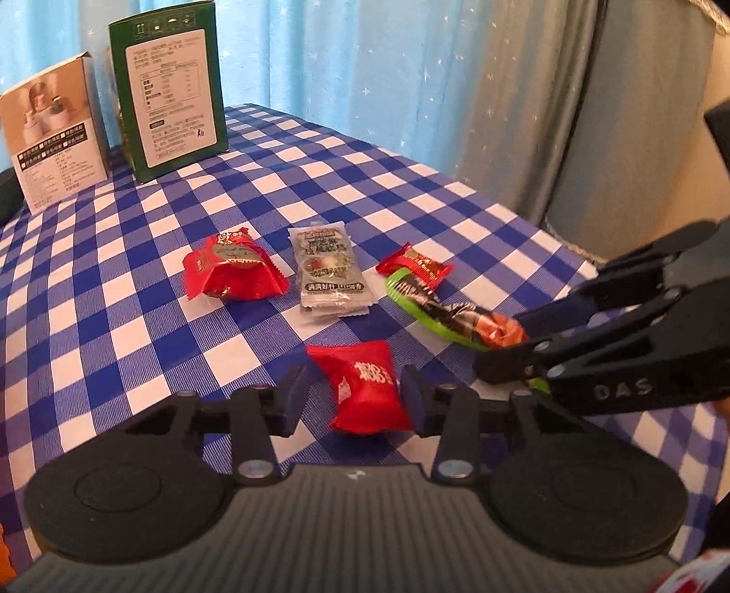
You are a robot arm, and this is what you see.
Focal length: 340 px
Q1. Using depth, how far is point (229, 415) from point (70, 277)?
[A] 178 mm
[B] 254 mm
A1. [B]

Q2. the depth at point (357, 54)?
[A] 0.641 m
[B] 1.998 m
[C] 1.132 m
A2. [A]

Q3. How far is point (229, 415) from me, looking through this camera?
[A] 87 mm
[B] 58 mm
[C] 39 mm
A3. [A]

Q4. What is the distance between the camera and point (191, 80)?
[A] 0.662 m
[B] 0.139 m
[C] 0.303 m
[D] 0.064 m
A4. [C]

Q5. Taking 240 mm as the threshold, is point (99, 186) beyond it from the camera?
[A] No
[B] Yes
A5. [B]

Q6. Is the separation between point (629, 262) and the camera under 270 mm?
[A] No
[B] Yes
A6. [B]

